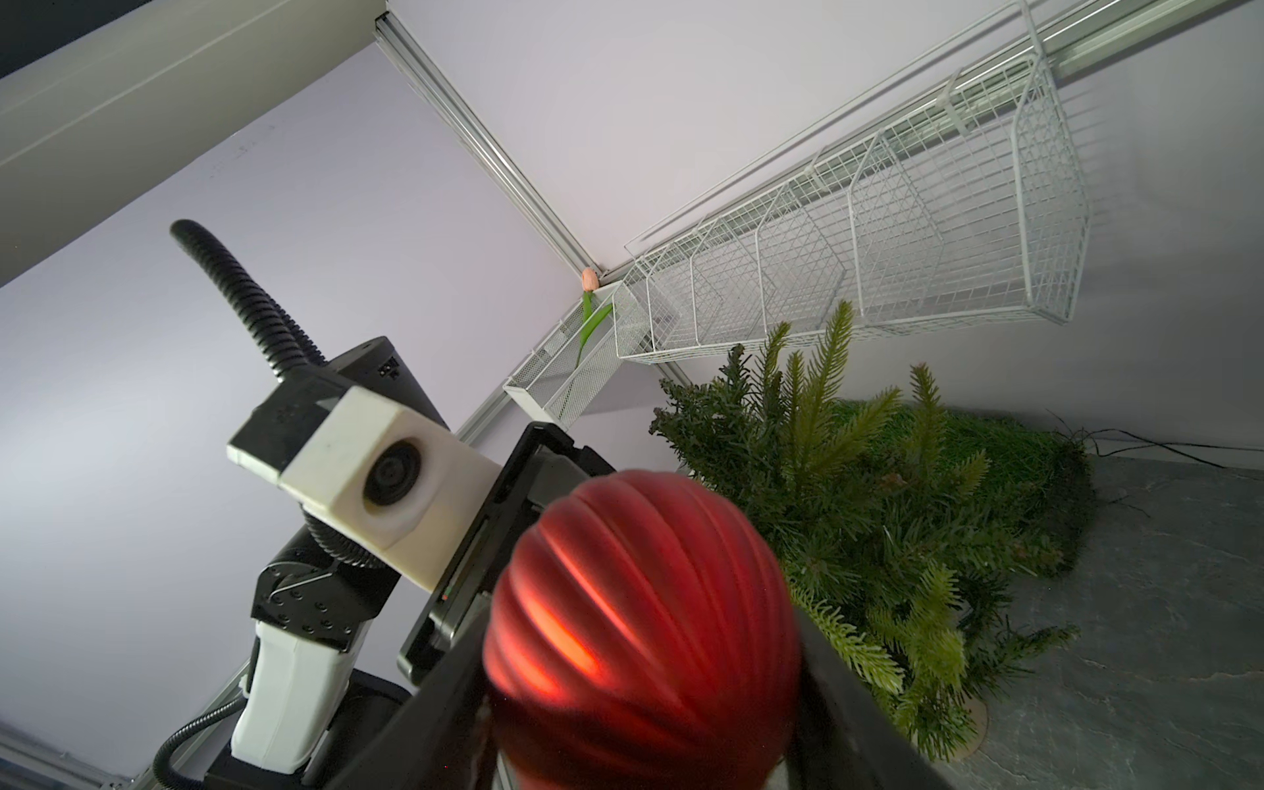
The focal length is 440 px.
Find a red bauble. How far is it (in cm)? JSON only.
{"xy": [642, 643], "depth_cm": 6.5}
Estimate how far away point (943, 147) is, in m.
0.358
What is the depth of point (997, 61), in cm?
29.8
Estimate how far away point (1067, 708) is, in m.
0.357
